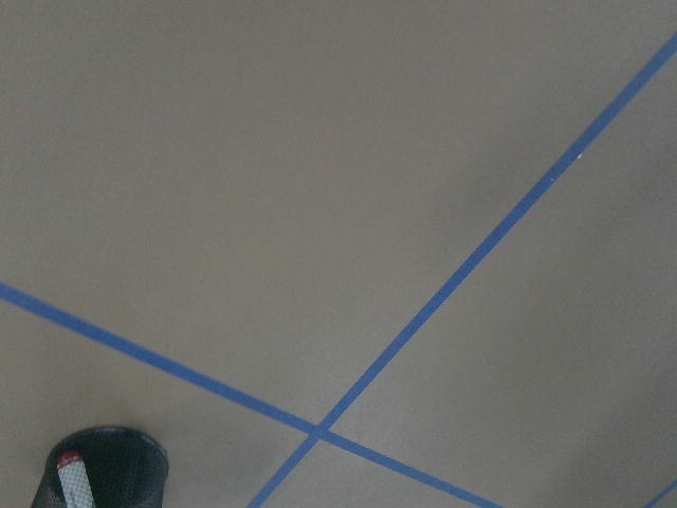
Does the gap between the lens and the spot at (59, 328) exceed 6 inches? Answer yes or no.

yes

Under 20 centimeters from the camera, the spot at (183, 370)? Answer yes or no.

no

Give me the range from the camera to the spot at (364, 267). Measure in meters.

0.331 meters

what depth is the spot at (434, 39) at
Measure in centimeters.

27.3 centimeters

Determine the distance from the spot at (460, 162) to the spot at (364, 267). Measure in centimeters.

9.2 centimeters

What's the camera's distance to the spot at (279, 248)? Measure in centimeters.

31.3 centimeters

